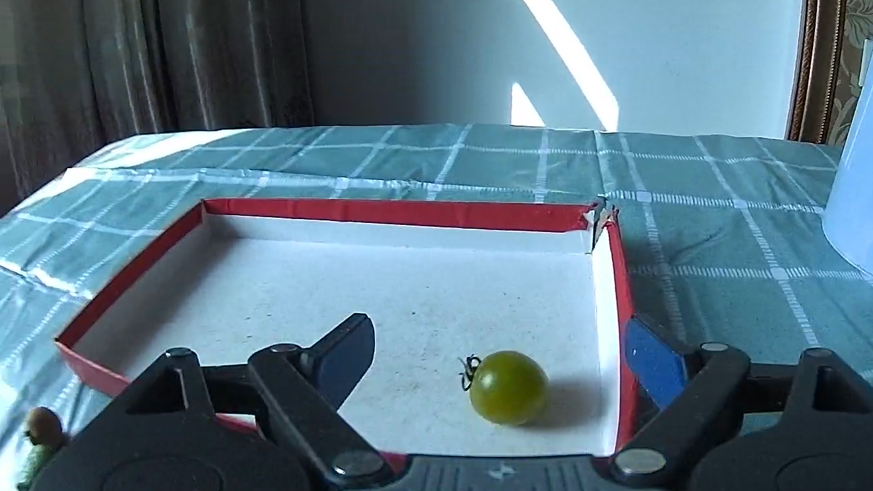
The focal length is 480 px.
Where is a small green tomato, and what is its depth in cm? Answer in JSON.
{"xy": [509, 387], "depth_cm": 19.4}
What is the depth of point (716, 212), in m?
0.378
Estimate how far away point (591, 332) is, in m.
0.259
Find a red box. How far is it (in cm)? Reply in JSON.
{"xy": [402, 213], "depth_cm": 33.2}
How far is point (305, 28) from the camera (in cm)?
118.8
